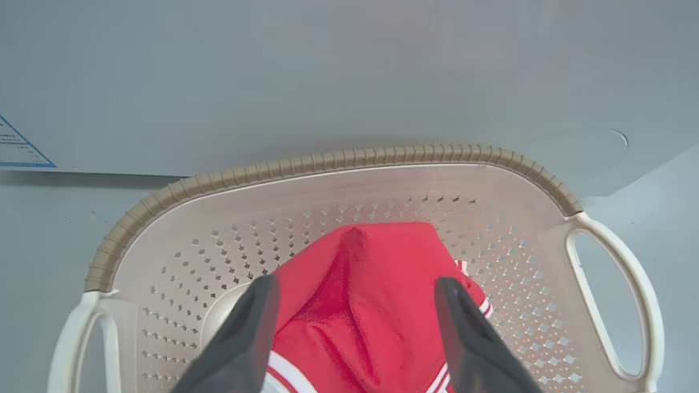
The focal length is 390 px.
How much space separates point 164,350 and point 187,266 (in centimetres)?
5.1

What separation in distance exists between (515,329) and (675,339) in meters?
0.247

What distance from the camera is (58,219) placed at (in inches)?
12.19

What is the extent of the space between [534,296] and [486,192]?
0.074 metres

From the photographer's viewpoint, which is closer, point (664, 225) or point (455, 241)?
point (455, 241)

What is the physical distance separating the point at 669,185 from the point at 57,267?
62.2 centimetres

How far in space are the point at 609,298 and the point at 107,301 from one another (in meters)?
0.417

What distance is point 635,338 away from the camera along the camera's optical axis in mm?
350

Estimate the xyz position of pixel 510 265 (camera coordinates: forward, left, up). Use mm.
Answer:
(255, -108, -47)

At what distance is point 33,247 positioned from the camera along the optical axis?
0.975 feet

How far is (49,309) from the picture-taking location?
0.918 feet

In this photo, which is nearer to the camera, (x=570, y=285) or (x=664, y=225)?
(x=570, y=285)

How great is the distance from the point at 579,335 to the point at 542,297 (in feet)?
0.103

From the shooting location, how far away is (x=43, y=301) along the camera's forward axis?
282 mm

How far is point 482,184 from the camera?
257 mm

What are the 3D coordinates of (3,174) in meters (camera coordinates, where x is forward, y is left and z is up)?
(0.318, 0.274, 0.017)

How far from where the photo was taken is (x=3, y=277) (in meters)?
0.284

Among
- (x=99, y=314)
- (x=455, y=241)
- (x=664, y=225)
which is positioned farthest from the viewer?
(x=664, y=225)

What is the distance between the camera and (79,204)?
1.041 ft

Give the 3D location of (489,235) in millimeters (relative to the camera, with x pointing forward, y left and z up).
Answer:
(267, -97, -27)

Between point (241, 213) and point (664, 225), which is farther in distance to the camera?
point (664, 225)

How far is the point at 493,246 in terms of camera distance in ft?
0.878

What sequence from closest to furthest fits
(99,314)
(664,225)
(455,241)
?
(99,314)
(455,241)
(664,225)
